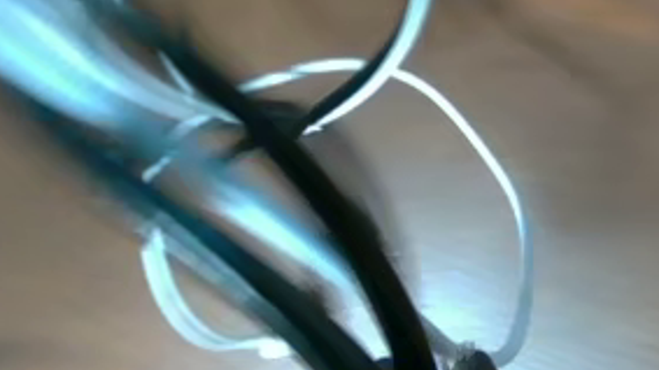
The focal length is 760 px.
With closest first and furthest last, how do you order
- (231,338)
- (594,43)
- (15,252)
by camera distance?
(594,43)
(231,338)
(15,252)

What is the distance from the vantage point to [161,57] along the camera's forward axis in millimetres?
314

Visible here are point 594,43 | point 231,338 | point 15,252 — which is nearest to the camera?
point 594,43

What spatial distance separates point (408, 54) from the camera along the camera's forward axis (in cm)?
27.4

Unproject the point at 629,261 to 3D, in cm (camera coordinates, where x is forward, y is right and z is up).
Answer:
(24.9, 10.3, -2.6)

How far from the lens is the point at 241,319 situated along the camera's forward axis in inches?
12.15

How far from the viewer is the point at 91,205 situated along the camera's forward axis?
0.33 meters

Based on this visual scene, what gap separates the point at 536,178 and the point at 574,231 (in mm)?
23

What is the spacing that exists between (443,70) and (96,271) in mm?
172

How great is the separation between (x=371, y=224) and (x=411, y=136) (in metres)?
0.04

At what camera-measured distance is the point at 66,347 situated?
343 millimetres

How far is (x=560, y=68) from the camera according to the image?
9.98 inches

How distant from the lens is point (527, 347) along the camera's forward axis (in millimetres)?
265

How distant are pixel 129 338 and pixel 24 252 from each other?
63mm

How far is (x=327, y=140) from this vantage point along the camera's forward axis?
0.949 feet

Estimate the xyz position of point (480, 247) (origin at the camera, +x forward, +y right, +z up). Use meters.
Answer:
(0.269, 0.055, -0.023)

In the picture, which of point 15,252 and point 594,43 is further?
point 15,252

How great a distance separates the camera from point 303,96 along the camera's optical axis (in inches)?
11.48

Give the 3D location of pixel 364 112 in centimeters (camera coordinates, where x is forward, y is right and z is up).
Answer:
(28.2, 1.4, 2.7)

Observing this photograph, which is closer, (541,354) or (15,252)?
(541,354)

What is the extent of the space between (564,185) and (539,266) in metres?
0.03

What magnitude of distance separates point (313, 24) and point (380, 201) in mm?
72
